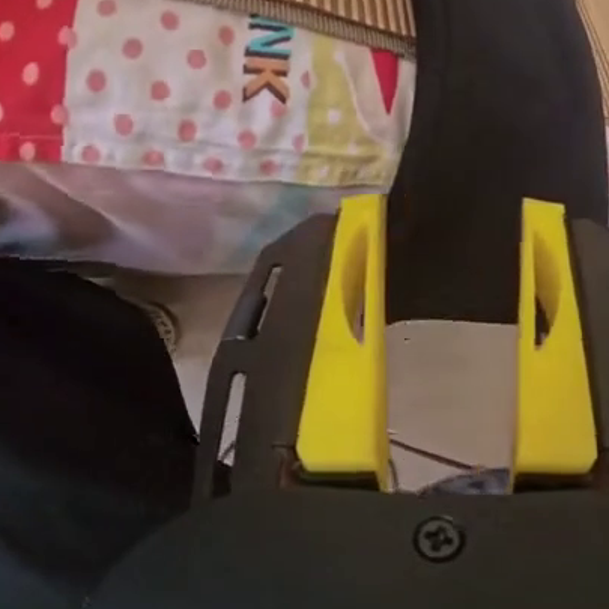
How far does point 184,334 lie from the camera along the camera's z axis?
1.117m

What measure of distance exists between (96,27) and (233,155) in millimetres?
127

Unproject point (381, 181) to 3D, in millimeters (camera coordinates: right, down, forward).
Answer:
(63, -105, 352)

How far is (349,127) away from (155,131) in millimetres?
143

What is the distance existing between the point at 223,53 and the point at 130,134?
0.269ft

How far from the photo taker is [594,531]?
46 mm

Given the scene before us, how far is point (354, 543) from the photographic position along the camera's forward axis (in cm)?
5.6

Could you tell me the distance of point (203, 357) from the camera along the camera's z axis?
44.31 inches

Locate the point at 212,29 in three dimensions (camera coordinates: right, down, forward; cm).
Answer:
(-7.5, -17.6, 25.3)

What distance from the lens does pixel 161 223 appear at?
384 mm

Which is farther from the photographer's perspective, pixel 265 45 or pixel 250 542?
pixel 265 45

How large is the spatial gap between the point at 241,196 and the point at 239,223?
0.223ft

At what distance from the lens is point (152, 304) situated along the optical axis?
1013mm

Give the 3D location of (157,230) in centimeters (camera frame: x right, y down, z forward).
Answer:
(-14.1, -6.2, 39.9)

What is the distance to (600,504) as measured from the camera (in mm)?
48

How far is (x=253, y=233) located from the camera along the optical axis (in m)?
0.441

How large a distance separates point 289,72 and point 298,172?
0.076 meters

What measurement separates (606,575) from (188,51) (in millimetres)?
312

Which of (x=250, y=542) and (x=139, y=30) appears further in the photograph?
(x=139, y=30)

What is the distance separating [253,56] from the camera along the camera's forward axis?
26.9 cm
